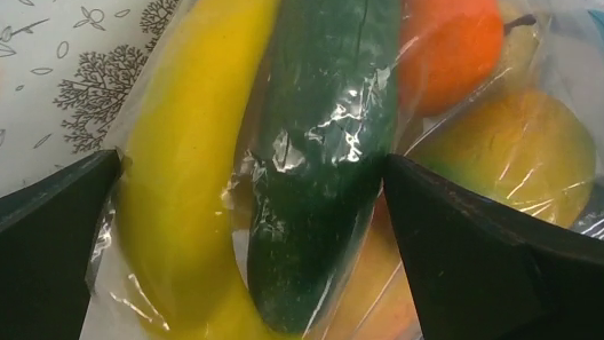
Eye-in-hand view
[request] To push the dark green cucumber away from the orange fruit at (x=446, y=24), which side of the dark green cucumber does my hand go on, right or left, from the camera's view?
[reply] right
[request] If things can only be pushed rightward in the camera's view, which of the yellow-orange fruit at (x=509, y=144) or the yellow banana should be pushed to widen the gap between them?
[reply] the yellow-orange fruit
[request] Counting items across the picture from one side, which side, right or left, should you count from for the yellow banana to be counted after the yellow-orange fruit at (x=509, y=144)?
[reply] right
[request] If the dark green cucumber and the orange fruit at (x=446, y=24) swapped places, on which side of the orange fruit at (x=446, y=24) would the dark green cucumber then be in the image, left or right?
[reply] right
